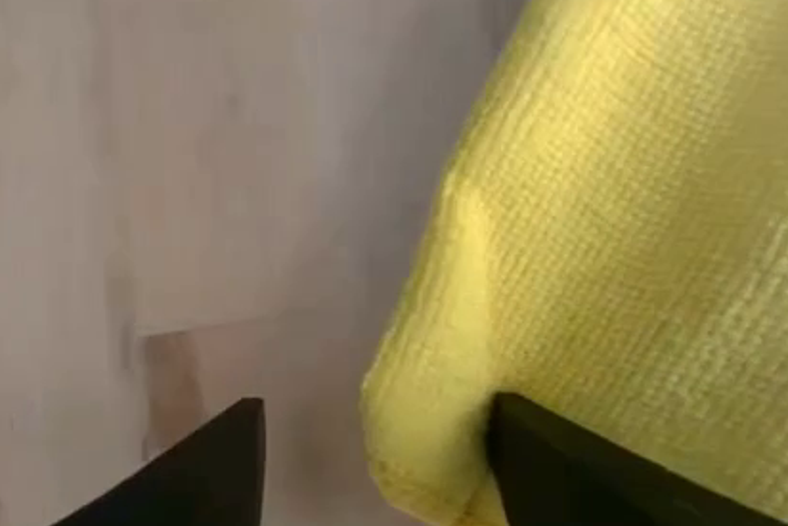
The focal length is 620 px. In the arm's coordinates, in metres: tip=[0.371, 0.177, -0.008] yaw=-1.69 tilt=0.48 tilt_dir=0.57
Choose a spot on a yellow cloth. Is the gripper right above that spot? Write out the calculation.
Yellow cloth: pixel (668, 284)
Where the gripper would land: (385, 424)
Error right in the image ≈ 0.044 m
Error up in the image ≈ 0.024 m
Image right, in the arm's axes = (cos(yaw), sin(yaw)) = (cos(-1.69), sin(-1.69)) = (-0.119, -0.993)
Image up, in the arm's axes = (-sin(yaw), cos(yaw)) = (0.993, -0.119)
Move = error right × image right + error up × image up = 0.044 × (-0.119, -0.993) + 0.024 × (0.993, -0.119) = (0.019, -0.047) m
Goal = tip + move = (0.371, 0.177) + (0.019, -0.047) = (0.390, 0.130) m
Distance to move = √(0.019² + (-0.047)²) = 0.051 m
Lined up (within 0.02 m)? 0.051 ≥ 0.02, so no
